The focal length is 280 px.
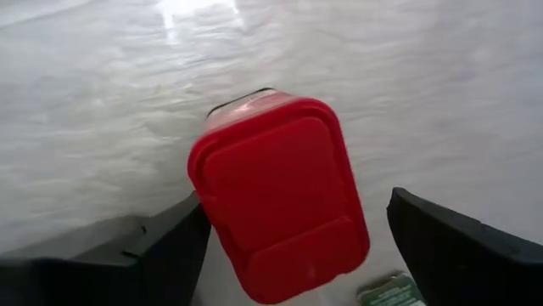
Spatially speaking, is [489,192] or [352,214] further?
[489,192]

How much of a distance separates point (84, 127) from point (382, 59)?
0.165 metres

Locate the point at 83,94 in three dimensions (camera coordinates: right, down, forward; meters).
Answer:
(-0.095, -0.030, 0.135)

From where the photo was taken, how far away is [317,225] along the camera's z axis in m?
0.090

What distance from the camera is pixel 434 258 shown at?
79 millimetres

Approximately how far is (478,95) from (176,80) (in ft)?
0.604

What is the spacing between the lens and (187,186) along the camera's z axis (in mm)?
159

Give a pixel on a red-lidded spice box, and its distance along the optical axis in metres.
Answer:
[280,200], 0.085 metres

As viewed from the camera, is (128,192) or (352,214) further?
(128,192)

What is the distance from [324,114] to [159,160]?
0.352 feet

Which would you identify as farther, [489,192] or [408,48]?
[489,192]

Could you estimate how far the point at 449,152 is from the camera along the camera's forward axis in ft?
0.600

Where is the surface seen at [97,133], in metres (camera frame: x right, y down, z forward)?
(-0.092, -0.011, 0.142)

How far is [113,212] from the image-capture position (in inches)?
6.17

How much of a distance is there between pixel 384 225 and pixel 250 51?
14.6 centimetres

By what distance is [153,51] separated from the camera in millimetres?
135

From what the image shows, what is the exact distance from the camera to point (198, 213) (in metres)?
0.088

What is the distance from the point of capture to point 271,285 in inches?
3.67
